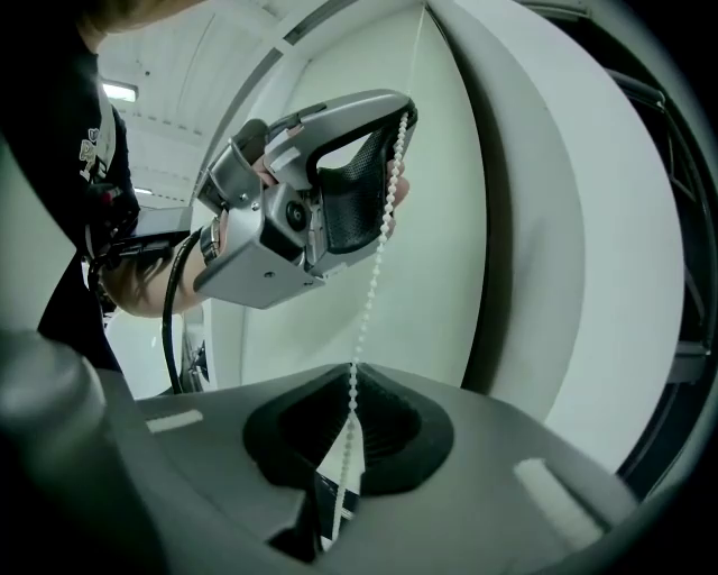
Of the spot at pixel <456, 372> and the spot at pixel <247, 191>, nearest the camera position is the spot at pixel <247, 191>.
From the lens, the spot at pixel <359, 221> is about 120 mm away.
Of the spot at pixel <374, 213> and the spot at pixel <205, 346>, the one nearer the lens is the spot at pixel <374, 213>.
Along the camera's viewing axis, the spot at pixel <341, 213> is 121 mm out.
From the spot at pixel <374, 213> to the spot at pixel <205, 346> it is 806 mm.
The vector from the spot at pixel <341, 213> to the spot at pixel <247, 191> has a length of 70 mm.
